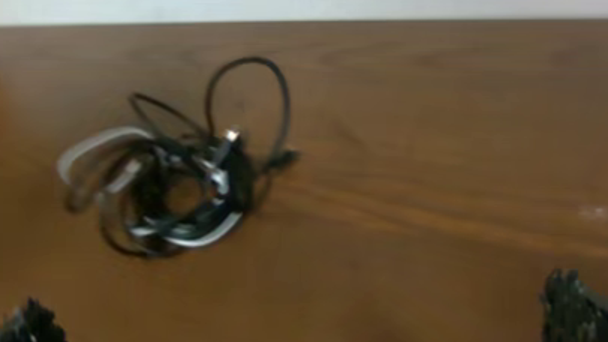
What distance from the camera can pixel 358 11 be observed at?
626mm

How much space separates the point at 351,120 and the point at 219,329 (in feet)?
0.746

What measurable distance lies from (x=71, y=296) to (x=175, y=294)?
82 mm

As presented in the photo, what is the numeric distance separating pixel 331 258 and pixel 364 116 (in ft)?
0.552

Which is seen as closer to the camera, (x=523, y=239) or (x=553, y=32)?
(x=523, y=239)

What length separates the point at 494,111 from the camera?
16.70 inches

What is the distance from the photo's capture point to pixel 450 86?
0.465 m

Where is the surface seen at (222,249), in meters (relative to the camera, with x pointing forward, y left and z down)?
(0.353, 0.060, 0.057)

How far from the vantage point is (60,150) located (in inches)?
19.61

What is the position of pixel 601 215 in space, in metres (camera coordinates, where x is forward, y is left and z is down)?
(0.320, -0.192, 0.029)

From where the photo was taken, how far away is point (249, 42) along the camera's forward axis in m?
0.626

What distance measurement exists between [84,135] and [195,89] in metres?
0.131

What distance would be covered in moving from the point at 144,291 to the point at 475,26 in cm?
44.6

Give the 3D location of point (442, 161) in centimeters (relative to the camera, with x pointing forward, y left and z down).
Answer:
(38.6, -10.8, -0.8)

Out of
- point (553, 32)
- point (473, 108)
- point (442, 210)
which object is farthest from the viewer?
point (553, 32)

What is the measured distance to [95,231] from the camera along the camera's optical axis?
1.287 ft

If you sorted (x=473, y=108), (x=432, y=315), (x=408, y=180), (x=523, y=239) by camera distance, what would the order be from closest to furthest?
(x=432, y=315), (x=523, y=239), (x=408, y=180), (x=473, y=108)

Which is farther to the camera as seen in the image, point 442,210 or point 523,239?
point 442,210

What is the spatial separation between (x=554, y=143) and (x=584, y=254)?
11.1 cm

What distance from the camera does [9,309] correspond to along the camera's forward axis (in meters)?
0.342

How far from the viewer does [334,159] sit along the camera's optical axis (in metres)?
0.411

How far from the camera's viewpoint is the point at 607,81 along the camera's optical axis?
42.8cm

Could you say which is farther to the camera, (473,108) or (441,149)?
(473,108)
